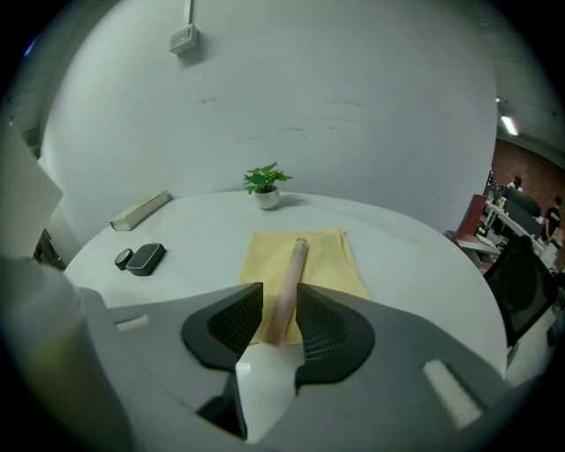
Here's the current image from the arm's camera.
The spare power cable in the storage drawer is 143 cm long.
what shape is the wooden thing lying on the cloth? It's a long, straight rod.
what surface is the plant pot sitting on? a white tabletop
What's the depth to the yellow cloth @ <328, 262>? Give it in millimeters. Just the number. 154
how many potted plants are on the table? There is one potted plant.
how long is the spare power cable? The spare power cable is 143 cm long.
What's the as-the-crow-flies distance from the yellow cloth @ <328, 262> to the surface at <279, 219>? Give it in millimeters. Just the number. 143
